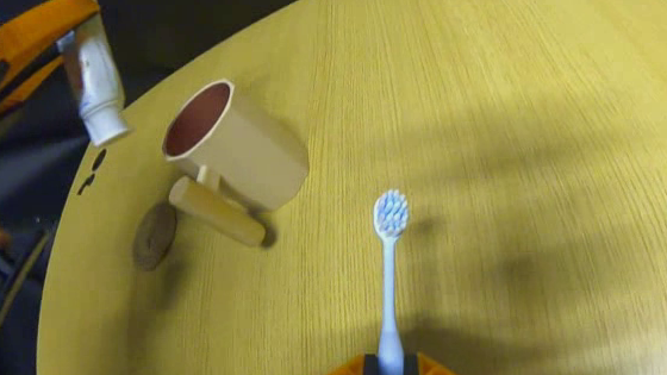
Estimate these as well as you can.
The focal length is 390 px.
- the spot at pixel column 566, row 92 distance from lens: 221 mm
- farther object (the spot at pixel column 294, row 77 | the spot at pixel column 204, row 36): The spot at pixel column 204, row 36
- lens-to-spot at pixel column 471, row 241 distance: 212 mm
- camera-to-spot at pixel column 182, row 18 distance: 499 mm
- the spot at pixel column 331, row 135 distance from viewpoint: 324 mm
- camera depth of the spot at pixel column 137, row 97: 680 mm
